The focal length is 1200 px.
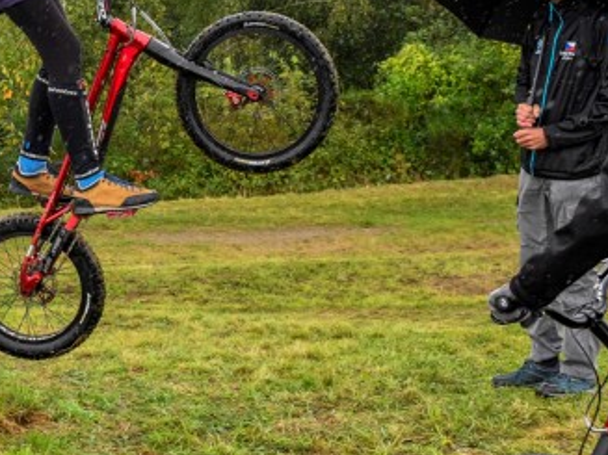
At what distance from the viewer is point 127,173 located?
1910 centimetres

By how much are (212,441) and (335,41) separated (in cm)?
2470

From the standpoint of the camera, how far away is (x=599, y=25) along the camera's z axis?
6.49 meters

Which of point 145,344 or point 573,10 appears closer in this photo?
point 573,10

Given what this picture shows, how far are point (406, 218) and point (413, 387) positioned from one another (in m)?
9.77

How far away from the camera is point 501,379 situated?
721 centimetres

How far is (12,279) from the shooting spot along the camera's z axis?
5744mm

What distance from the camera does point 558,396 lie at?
696 cm

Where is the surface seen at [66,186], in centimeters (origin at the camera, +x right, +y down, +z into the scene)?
(-112, -19, 561)

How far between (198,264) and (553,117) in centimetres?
655

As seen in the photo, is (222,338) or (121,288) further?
(121,288)

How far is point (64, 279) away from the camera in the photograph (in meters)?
5.80

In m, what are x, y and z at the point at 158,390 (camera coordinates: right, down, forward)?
(-0.84, 0.95, 6.96)

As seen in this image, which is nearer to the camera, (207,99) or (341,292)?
(207,99)

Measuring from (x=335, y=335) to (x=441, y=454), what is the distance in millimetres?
2848

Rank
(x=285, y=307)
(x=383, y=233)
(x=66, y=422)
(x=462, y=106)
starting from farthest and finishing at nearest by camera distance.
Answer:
1. (x=462, y=106)
2. (x=383, y=233)
3. (x=285, y=307)
4. (x=66, y=422)

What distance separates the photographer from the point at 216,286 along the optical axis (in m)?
11.5

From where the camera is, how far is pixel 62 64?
206 inches

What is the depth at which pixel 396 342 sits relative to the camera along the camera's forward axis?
27.5ft

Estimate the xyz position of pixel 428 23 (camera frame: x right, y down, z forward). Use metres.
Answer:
(3.19, -5.30, 31.63)

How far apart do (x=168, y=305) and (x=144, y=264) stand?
2.43 meters

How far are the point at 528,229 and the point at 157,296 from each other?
4886 mm

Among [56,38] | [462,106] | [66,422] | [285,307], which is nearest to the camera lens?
[56,38]
